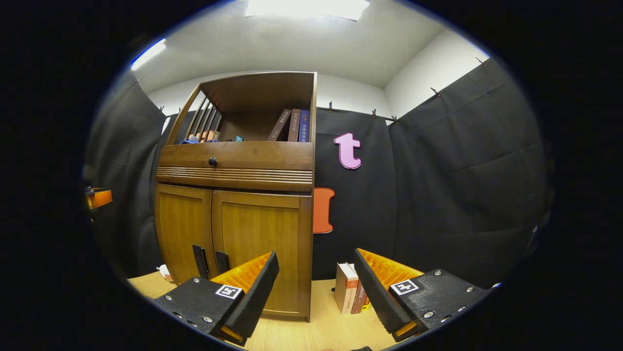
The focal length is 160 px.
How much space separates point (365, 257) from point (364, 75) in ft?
9.36

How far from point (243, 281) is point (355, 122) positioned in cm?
125.8

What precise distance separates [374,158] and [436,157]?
44.8 cm

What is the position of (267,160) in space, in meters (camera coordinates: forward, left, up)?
(0.405, 0.121, 0.056)

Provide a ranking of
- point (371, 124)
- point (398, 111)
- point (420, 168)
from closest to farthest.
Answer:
point (420, 168)
point (371, 124)
point (398, 111)

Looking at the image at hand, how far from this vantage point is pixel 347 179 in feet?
3.24

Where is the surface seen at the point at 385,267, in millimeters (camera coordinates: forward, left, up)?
(96, -58, -81)

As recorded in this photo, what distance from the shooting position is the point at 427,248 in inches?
25.48

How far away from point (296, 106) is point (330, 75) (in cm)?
198.2

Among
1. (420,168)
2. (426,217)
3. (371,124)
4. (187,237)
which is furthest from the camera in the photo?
(371,124)

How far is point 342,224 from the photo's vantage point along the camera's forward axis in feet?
3.03

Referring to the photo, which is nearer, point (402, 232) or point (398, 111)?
point (402, 232)

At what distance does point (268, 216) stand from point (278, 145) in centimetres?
22.2

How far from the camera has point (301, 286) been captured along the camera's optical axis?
355 mm

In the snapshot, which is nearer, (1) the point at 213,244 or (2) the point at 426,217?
(1) the point at 213,244

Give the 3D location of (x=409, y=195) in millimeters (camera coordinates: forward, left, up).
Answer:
(904, -652, -128)

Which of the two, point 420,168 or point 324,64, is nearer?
point 420,168

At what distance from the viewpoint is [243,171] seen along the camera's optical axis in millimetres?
389

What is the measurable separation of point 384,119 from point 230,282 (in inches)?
57.44

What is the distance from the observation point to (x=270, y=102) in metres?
0.74

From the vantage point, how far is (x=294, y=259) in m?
0.37

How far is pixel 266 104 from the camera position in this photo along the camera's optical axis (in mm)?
767

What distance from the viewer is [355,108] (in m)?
1.90
